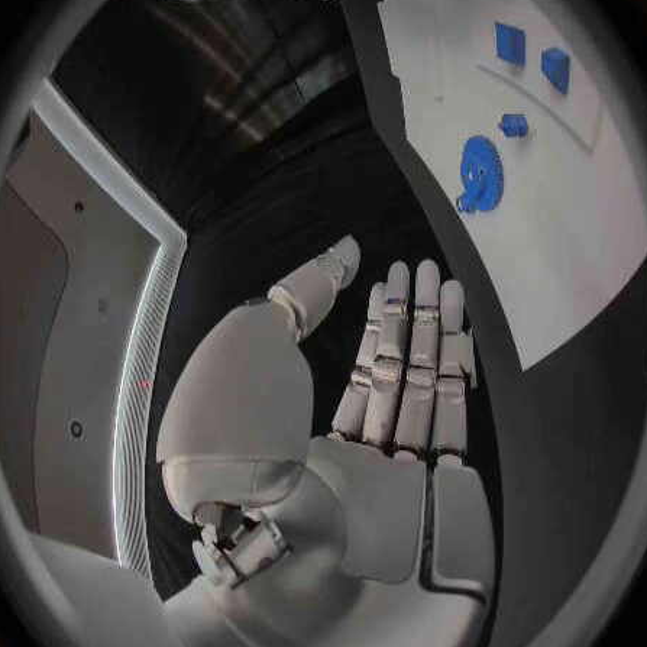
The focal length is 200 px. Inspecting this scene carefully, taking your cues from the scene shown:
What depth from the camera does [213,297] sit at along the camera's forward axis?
100.7cm

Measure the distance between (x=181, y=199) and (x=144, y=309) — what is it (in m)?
0.82

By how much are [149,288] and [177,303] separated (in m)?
0.28

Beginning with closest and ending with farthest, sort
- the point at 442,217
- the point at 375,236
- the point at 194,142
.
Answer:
the point at 442,217, the point at 375,236, the point at 194,142

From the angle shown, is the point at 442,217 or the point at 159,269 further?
the point at 159,269

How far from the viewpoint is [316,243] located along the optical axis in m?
0.80

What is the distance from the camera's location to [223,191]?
1.34 m

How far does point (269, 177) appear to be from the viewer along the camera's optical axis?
1.16 m

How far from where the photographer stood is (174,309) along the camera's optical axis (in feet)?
3.94

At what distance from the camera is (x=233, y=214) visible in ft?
3.95

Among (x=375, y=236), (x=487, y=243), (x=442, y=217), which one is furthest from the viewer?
(x=375, y=236)

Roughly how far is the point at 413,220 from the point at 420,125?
47.7 cm

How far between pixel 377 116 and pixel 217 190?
141.9 cm

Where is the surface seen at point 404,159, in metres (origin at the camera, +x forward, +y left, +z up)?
(0.353, -0.178, 0.287)

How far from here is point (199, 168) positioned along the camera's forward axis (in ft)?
3.75

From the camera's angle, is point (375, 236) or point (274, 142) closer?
point (375, 236)

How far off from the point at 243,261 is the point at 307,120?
83.9 cm

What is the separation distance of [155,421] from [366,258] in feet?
4.92

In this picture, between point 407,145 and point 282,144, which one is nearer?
point 407,145

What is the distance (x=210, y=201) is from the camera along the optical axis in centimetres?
139.3

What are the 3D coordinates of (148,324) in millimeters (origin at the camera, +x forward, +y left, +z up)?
(1107, 1295, -4)

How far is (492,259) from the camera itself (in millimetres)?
162

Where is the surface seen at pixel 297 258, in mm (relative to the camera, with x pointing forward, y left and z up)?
(822, 112, 224)
